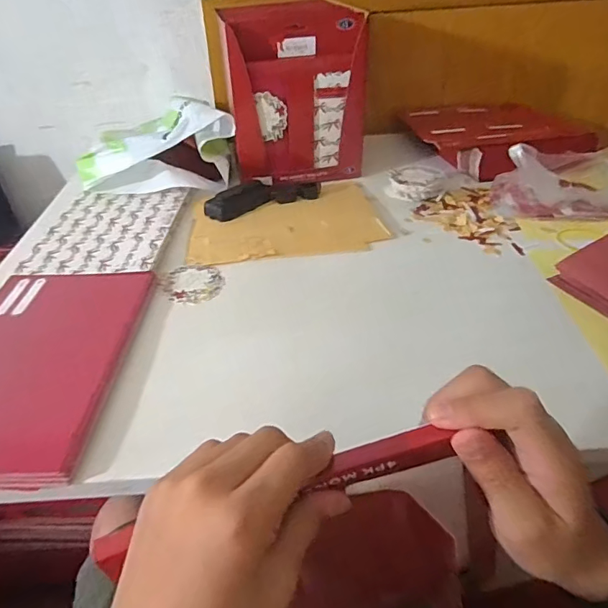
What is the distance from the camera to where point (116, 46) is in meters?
0.826

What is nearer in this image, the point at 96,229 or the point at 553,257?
the point at 553,257

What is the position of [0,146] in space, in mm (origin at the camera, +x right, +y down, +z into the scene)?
(-641, -335, 915)

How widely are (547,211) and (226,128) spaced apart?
0.495 meters

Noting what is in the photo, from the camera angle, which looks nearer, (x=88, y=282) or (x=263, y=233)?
(x=88, y=282)

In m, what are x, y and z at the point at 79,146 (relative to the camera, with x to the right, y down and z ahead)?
(-0.475, -0.336, 0.923)

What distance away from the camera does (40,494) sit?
339 mm

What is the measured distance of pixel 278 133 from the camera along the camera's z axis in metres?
0.688

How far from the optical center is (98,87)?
2.831 ft

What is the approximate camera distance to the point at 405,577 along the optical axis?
428 mm

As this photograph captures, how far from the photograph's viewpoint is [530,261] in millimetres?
555

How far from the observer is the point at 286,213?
26.13 inches

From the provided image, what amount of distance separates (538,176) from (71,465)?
1.986 ft

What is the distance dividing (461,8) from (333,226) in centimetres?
57.7

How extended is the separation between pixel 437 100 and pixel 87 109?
2.326ft

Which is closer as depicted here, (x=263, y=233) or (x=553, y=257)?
(x=553, y=257)

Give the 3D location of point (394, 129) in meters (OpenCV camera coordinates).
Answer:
(0.197, -0.393, 1.001)

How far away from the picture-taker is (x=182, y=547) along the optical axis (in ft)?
0.548

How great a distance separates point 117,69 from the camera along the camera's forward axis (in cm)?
84.8

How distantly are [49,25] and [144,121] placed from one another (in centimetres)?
23.0

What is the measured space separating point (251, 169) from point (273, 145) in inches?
1.99
